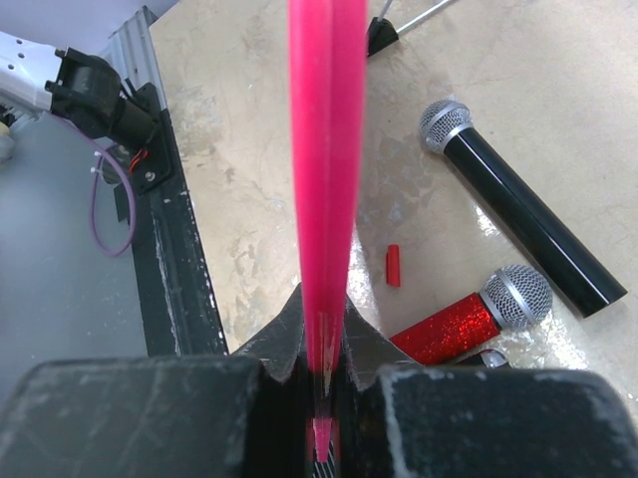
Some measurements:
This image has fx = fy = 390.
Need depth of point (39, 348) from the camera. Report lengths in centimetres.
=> The z-distance from the camera to point (39, 348) is 57.8 cm.
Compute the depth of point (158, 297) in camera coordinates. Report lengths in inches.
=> The range from the camera to point (158, 297) is 19.8 in.
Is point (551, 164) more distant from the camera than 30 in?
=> No.
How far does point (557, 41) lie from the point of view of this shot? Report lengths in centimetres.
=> The estimated depth of point (557, 41) from the camera is 37.7 cm.
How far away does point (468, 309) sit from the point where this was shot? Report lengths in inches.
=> Point (468, 309) sits 12.4 in from the camera.
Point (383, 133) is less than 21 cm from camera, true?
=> No.
